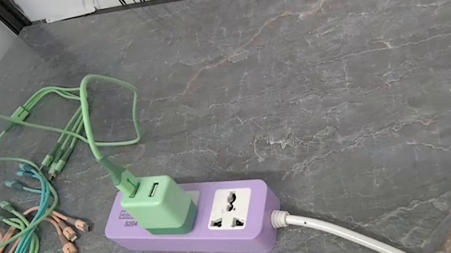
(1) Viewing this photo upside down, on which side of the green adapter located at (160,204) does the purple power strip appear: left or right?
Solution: left
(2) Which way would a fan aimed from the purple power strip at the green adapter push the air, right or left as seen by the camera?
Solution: left
